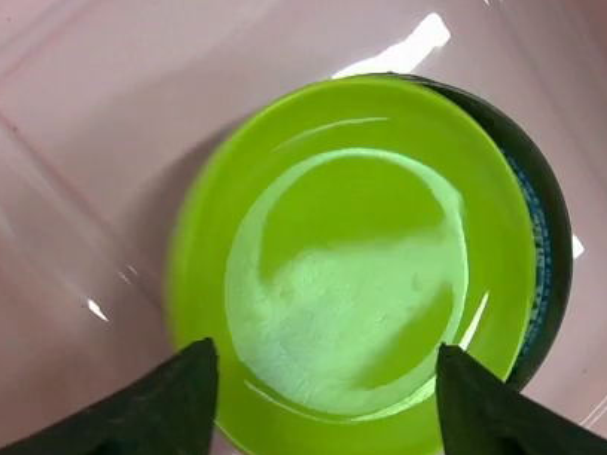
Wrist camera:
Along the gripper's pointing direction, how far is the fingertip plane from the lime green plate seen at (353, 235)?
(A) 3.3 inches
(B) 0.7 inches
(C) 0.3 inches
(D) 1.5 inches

A

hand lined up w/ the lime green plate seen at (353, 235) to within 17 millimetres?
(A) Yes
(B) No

B

